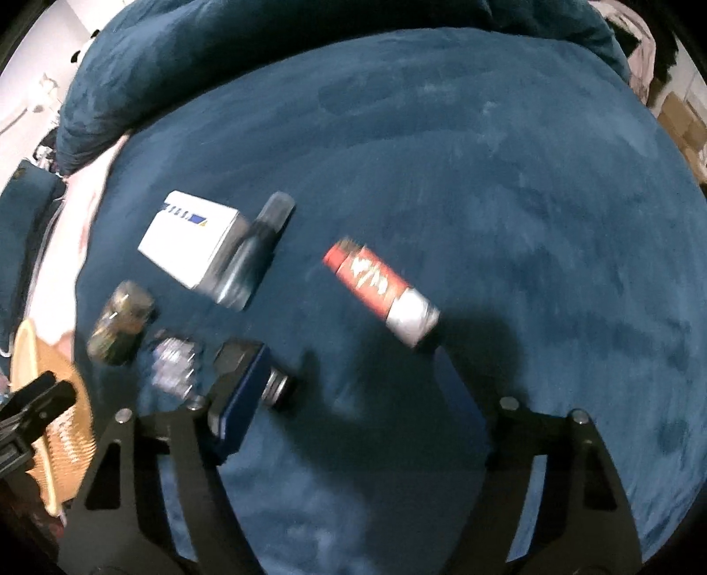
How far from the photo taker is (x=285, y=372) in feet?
0.514

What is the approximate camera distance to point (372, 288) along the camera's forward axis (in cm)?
16.2

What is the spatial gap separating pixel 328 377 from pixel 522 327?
12.3cm

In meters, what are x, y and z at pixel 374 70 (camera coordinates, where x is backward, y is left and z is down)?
(-0.267, -0.031, -0.268)

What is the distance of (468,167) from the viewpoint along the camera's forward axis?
0.614ft

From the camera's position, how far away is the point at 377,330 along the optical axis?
0.162 meters

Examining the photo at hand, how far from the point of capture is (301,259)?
0.634 feet

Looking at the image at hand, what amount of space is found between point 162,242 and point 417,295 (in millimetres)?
213

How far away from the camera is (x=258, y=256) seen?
19.0 centimetres

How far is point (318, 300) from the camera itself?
17.9cm

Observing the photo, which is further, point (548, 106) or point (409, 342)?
point (548, 106)

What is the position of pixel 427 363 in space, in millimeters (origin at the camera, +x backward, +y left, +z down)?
(-148, -45, 47)

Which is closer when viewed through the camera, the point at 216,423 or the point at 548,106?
the point at 216,423

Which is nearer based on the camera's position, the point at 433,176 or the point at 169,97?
the point at 433,176

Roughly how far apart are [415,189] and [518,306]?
111 millimetres

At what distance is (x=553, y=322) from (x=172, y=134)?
0.559 m

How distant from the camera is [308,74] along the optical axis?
29.5cm

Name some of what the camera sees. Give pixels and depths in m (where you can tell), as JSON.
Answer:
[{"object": "dark spray bottle", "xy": [256, 252], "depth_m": 0.189}, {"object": "key fob", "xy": [234, 358]}, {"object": "red-and-white lighter", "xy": [382, 290], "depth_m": 0.160}]
